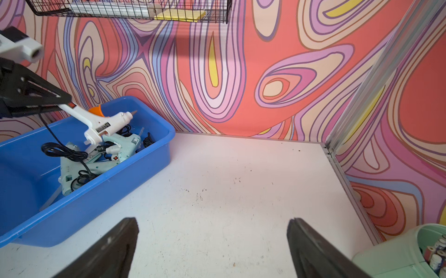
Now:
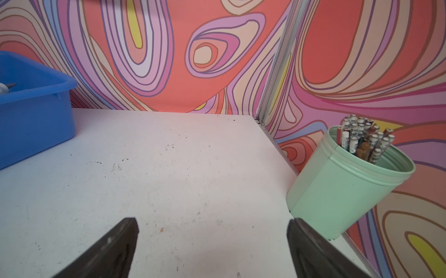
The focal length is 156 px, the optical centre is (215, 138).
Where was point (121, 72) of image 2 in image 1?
[200, 105]
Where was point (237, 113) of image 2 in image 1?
[303, 139]
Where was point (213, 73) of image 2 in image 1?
[281, 104]
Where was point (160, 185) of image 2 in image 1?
[231, 221]
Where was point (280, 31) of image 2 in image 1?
[374, 59]
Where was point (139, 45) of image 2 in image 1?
[215, 84]
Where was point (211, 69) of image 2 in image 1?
[280, 100]
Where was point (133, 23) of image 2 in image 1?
[213, 68]
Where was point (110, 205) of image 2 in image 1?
[198, 232]
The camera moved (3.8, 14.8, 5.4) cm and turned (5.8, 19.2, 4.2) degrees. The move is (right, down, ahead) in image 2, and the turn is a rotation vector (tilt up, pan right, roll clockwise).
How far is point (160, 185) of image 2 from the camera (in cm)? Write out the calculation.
In image 1: (231, 221)
Lens distortion: small, but non-square pixels can throw off triangulation
Depth ≈ 31.3 cm
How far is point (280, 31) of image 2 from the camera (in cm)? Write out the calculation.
In image 1: (374, 59)
Lens distortion: small, but non-square pixels can throw off triangulation
Depth ≈ 51.0 cm
